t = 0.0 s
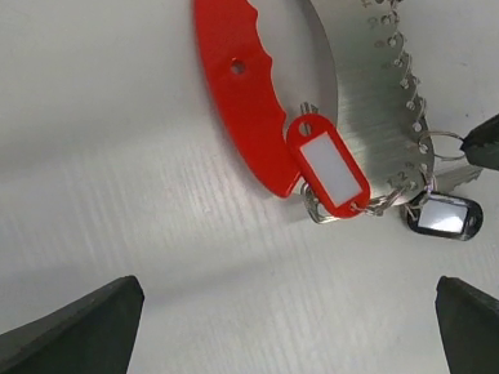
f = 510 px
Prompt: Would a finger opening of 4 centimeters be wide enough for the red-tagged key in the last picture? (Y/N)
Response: Y

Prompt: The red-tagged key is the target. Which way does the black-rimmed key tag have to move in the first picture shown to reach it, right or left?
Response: left

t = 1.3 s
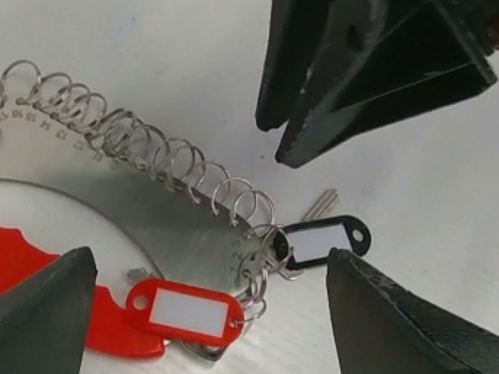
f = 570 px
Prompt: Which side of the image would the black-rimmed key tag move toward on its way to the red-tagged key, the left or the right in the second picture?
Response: left

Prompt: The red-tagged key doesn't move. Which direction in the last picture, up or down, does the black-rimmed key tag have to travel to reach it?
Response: down

